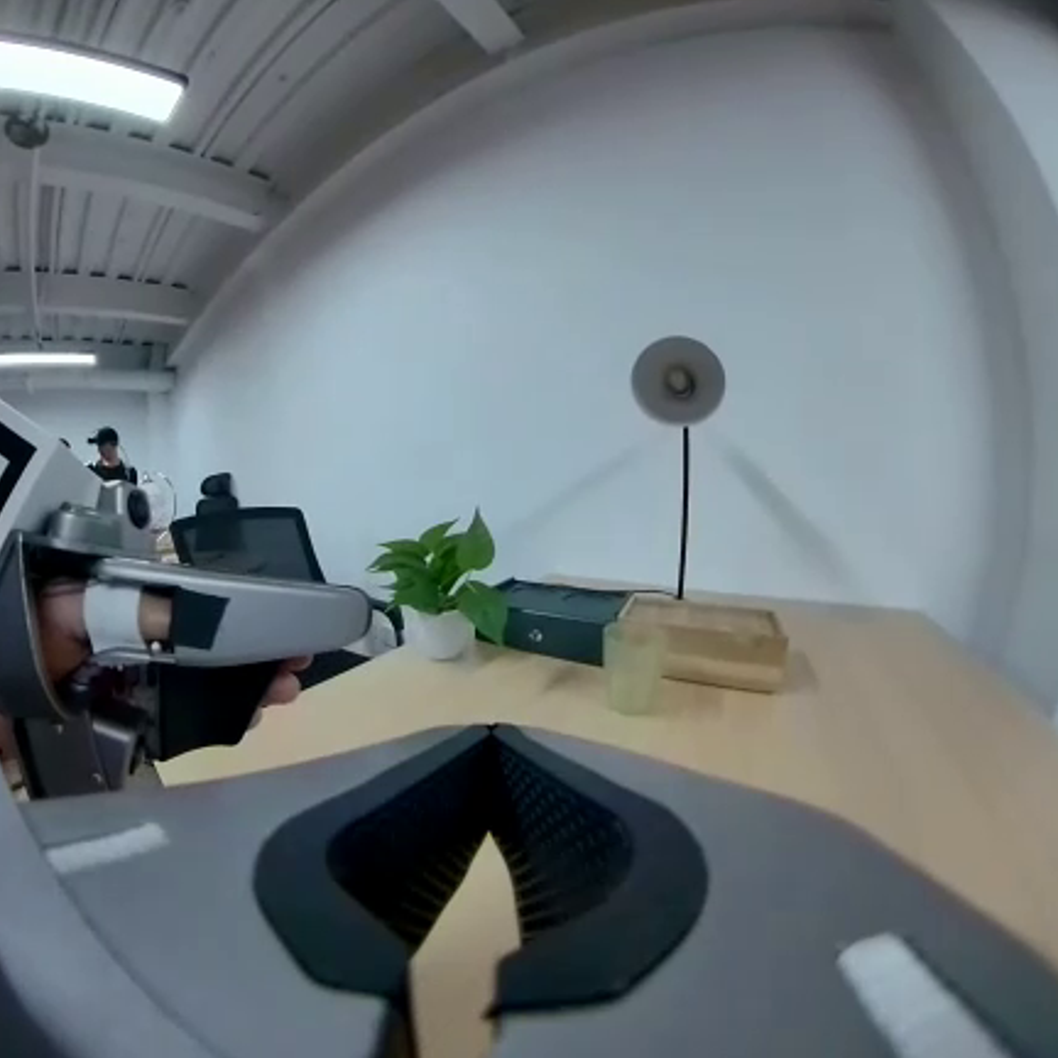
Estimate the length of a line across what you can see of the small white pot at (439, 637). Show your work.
Real span ≈ 9.6 cm
Edge pixels: (408, 633), (472, 636)
Apparent span = √((472 - 408)² + (636 - 633)²) = 64 px
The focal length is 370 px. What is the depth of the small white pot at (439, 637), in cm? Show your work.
Depth = focal length × real span / apparent span = 370 × 9.6 / 64 = 55.5 cm
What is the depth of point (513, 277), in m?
0.980
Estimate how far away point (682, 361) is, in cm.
47.7
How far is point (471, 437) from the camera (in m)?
1.154
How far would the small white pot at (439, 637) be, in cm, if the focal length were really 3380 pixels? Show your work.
Depth = focal length × real span / apparent span = 3380 × 9.6 / 64 = 507.0 cm
